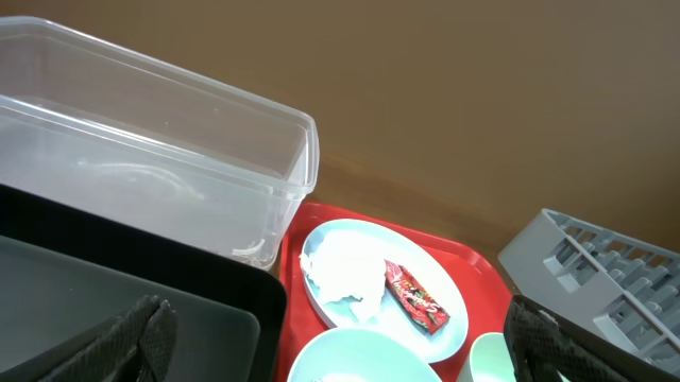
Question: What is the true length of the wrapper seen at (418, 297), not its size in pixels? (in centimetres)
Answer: 8.1 centimetres

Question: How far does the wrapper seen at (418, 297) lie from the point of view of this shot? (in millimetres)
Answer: 365 millimetres

